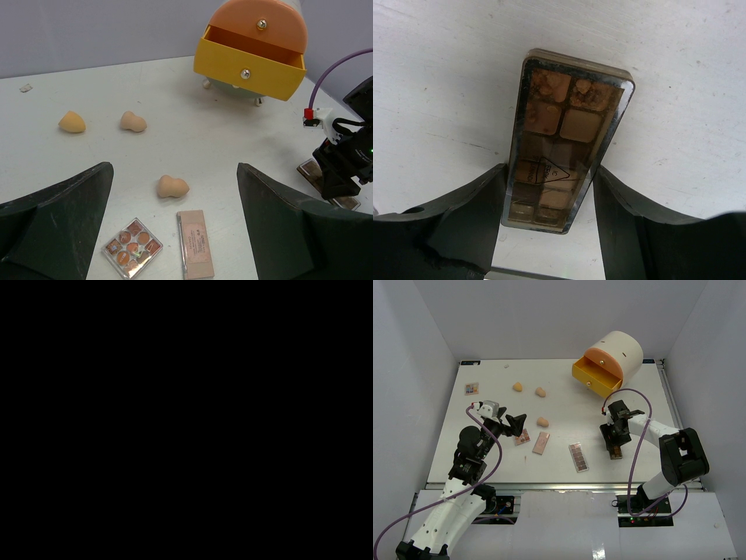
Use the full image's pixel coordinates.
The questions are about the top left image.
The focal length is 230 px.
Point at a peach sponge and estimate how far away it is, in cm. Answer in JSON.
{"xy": [172, 187], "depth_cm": 40.0}
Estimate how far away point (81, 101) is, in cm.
54.0
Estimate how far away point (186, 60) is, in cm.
72.6
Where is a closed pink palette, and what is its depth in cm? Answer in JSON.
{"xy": [195, 244], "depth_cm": 36.6}
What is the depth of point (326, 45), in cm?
76.2
